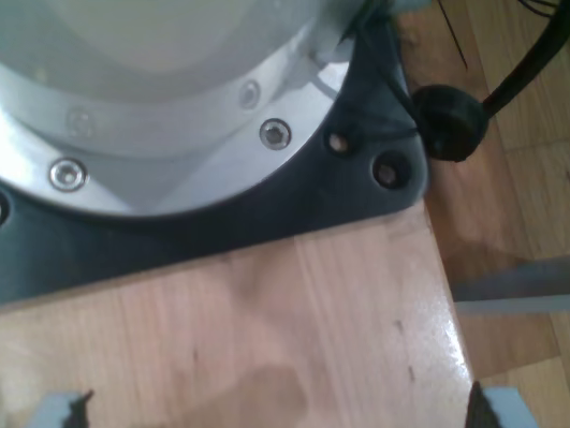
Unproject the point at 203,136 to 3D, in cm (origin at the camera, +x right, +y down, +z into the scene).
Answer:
(-1.5, -1.4, 12.3)

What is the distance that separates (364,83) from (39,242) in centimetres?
9.7

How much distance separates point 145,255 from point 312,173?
4.9cm

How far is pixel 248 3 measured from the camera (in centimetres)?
7.8

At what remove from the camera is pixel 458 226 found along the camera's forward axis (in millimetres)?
1017

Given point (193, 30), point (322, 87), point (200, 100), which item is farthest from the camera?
point (322, 87)

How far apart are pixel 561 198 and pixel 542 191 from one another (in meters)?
0.04

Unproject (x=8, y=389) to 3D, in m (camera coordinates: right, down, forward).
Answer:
(-0.071, 0.045, 0.171)

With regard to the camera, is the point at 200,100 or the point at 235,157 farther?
the point at 235,157

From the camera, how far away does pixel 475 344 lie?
995 millimetres

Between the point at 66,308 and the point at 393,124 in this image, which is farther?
the point at 393,124

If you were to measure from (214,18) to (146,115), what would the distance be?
3.0cm

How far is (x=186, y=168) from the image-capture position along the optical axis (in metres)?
0.14

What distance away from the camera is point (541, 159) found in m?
1.06

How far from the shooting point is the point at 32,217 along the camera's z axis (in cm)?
16.1

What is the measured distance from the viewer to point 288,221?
0.17 meters

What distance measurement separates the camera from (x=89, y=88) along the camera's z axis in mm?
94

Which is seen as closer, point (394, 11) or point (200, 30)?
point (200, 30)

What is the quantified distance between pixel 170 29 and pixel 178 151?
0.172ft

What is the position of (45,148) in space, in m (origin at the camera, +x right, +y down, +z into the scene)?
(-0.047, -0.013, 0.130)

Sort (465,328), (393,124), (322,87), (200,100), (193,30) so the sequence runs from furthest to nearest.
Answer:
(465,328) → (393,124) → (322,87) → (200,100) → (193,30)

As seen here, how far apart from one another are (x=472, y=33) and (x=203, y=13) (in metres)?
1.10

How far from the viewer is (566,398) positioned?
1.01m
